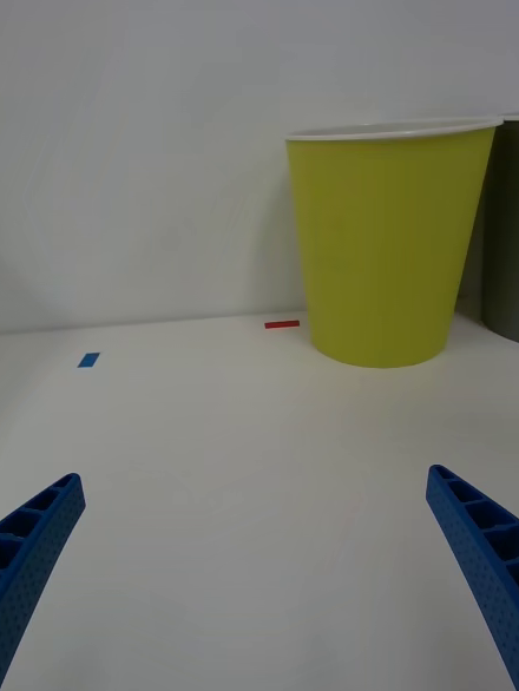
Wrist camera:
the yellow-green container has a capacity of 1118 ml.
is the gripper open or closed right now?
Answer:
it's open
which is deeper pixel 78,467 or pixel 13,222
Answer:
Pixel 13,222.
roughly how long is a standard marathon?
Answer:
about 42.2 km
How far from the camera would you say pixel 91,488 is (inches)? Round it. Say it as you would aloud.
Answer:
Fourteen inches.
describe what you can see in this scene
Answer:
a yellow-green cup-shaped container with a white rim stands on a white surface against a pale wall, with a dark grey one partly visible at the right edge. there's a small red strip and a small blue patch on the surface towards the back. two blue gripper fingers reach in from the left and right sides.
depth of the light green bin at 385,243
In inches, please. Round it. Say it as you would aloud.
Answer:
Sixteen inches.
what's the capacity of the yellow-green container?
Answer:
1118 ml
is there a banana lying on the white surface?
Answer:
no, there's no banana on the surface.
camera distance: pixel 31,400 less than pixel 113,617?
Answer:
No.
